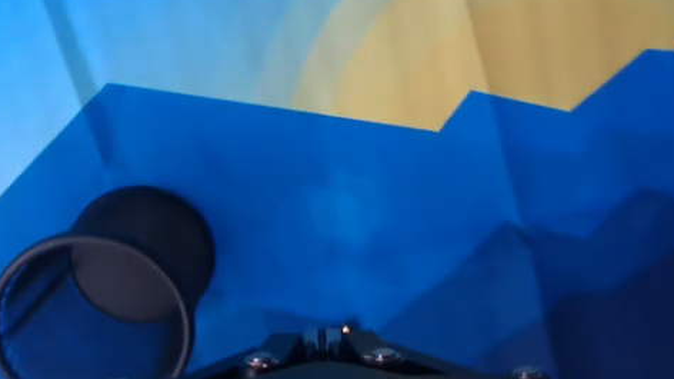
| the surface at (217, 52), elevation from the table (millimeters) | 0 |
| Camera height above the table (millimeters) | 367 |
